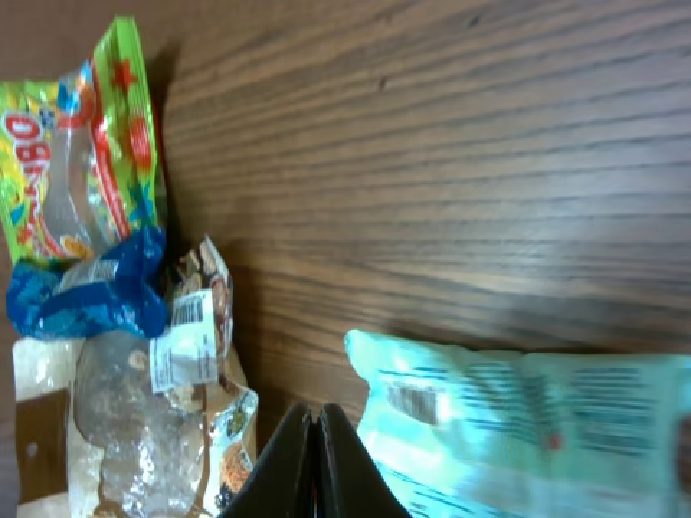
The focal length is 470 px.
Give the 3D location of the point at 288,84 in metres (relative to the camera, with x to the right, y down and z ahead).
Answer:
(-0.030, -0.091, 0.240)

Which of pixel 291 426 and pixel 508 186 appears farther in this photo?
pixel 508 186

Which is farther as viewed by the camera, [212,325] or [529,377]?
[212,325]

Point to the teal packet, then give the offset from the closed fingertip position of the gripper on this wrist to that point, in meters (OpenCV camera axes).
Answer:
(518, 417), offset (0.062, 0.017, 0.059)

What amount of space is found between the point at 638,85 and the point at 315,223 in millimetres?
141

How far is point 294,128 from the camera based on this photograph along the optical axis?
23.9cm

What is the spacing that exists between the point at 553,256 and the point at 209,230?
0.179m

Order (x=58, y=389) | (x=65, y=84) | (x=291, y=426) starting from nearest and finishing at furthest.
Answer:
(x=291, y=426) < (x=65, y=84) < (x=58, y=389)

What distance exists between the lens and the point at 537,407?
0.502 feet

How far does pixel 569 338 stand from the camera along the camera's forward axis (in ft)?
0.603

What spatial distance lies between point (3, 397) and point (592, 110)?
469 mm

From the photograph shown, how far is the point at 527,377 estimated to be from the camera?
16.0 cm

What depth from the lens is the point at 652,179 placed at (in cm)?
17.1

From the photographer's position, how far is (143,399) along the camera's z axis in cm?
24.2

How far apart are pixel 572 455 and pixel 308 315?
0.131 metres

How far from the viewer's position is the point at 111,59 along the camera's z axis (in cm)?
25.0

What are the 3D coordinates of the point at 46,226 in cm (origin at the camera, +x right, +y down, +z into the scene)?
(-19.1, -2.1, 28.3)

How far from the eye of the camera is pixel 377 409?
0.183 metres
